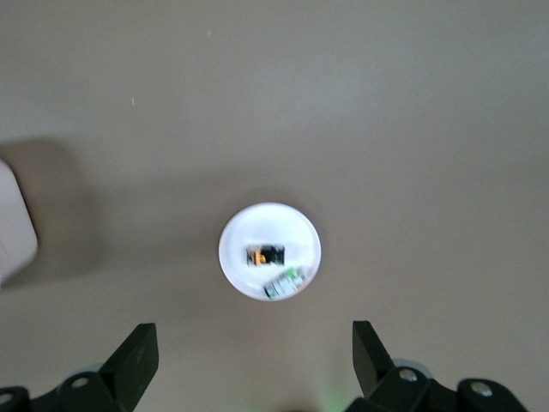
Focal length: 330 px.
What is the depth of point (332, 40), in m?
0.54
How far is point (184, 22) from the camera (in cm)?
52.4
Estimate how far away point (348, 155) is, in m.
0.58
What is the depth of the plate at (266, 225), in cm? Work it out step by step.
Physical span: about 18.4 cm
Edges: (219, 251), (320, 251)
Apparent span = 320 - 219 = 101 px
Distance = focal length * physical span / apparent span = 330 * 18.4 / 101 = 60.1 cm
